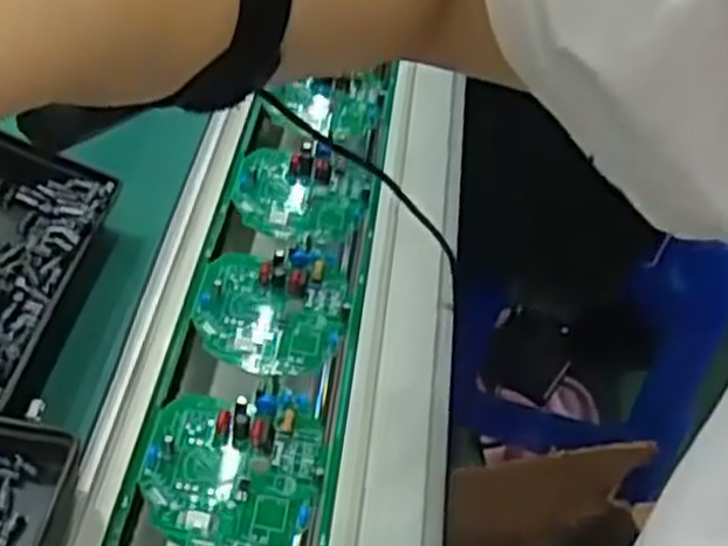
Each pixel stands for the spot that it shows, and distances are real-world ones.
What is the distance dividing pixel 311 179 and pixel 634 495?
0.704m

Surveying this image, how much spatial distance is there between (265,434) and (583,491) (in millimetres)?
736

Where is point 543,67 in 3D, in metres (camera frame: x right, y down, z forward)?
(0.061, -0.071, 0.328)

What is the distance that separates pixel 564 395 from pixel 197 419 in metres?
1.053

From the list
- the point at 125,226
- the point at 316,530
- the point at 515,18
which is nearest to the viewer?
the point at 515,18

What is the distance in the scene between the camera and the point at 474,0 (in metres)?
0.336

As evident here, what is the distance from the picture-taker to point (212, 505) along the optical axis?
16.08 inches

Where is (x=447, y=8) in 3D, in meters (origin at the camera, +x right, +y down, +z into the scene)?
(0.029, -0.095, 0.338)

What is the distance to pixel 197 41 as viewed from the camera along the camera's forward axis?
25.9cm

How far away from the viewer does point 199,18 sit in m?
0.256

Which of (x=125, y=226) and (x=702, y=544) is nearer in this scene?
(x=702, y=544)

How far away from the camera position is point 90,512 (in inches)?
15.26

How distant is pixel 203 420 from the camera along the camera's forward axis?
438 millimetres

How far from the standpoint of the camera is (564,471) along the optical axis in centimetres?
103.7

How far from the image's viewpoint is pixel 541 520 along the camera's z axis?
3.583ft

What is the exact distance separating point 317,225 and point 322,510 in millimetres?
197

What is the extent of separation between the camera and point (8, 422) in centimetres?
37.2

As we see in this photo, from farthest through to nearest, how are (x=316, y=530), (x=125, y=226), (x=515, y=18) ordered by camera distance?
(x=125, y=226), (x=316, y=530), (x=515, y=18)

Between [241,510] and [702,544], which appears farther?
[241,510]

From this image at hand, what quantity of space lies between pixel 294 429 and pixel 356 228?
159 millimetres

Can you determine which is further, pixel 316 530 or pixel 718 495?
pixel 316 530

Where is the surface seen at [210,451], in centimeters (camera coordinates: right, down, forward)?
(-7.4, 8.6, 43.0)

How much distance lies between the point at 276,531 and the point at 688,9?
10.38 inches
